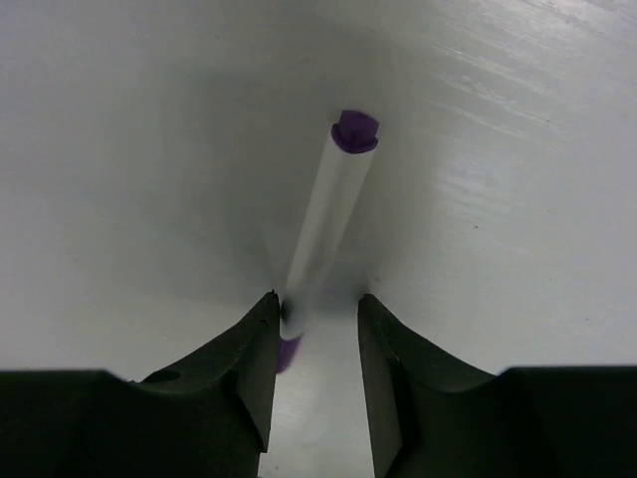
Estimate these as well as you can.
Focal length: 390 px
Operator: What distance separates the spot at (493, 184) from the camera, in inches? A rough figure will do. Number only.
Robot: 4
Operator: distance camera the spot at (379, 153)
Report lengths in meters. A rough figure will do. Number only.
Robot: 0.11
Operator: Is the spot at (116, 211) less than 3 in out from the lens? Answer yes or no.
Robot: no
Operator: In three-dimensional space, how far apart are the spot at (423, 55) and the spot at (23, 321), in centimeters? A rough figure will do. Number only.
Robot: 22
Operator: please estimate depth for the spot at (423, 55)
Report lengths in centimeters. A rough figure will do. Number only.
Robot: 9
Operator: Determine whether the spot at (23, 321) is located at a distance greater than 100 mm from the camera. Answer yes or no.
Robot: yes
